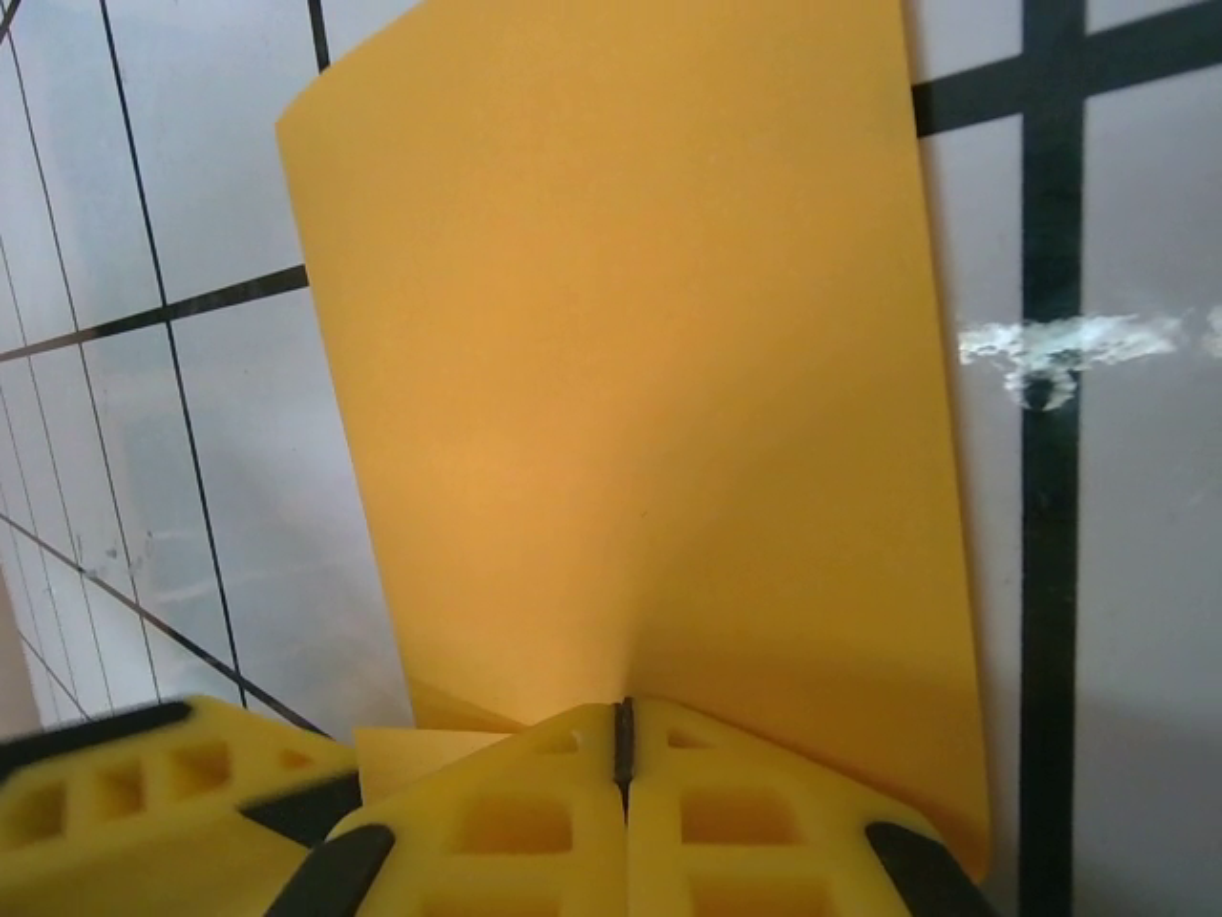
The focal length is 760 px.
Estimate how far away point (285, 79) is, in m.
0.124
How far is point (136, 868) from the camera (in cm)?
11.3
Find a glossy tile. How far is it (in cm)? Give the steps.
Position in the image: (128, 363)
Endpoints: (123, 335), (187, 636)
Size in pixels = sqrt((187 - 123)^2 + (636 - 335)^2) = 308 px
Physical size: about 9.4 cm
Distance from the camera = focal length * physical size / size in pixels = 760 * 9.4 / 308 = 23.2 cm
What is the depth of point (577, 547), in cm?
9.5
